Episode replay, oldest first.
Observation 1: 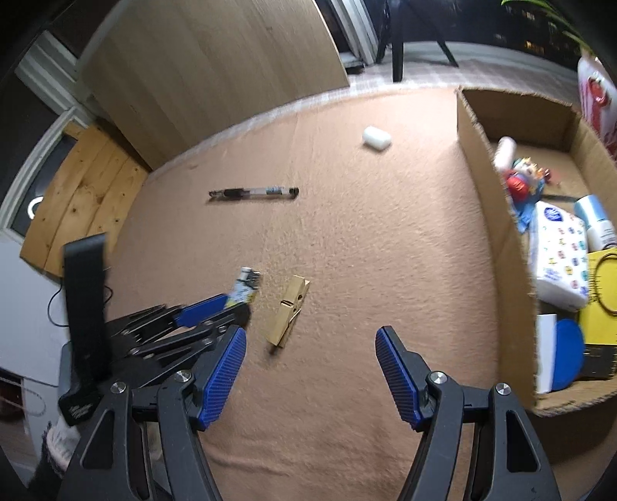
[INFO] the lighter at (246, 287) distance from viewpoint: 8.5 inches
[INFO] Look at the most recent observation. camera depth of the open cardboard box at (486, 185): 5.4 inches
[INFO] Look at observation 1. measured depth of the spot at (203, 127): 16.1 inches
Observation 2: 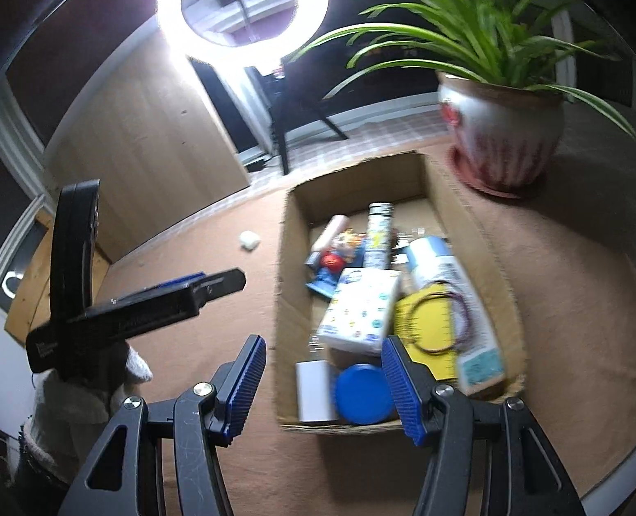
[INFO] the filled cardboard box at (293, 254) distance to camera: 10.1 inches
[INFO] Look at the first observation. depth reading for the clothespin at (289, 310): 7.6 inches
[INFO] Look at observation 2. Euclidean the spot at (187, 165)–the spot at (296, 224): 13.2 inches
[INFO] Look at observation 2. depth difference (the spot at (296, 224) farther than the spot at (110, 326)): 7.5 inches
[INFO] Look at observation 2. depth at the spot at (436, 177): 9.3 inches
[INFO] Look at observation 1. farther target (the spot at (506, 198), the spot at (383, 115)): the spot at (383, 115)
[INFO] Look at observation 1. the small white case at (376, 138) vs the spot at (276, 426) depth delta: 2.3 inches
